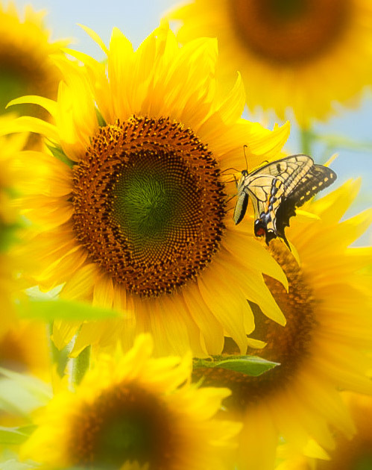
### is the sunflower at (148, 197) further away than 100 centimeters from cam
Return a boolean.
false

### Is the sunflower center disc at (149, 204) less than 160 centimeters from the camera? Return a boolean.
true

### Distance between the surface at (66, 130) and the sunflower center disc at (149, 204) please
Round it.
8 centimeters

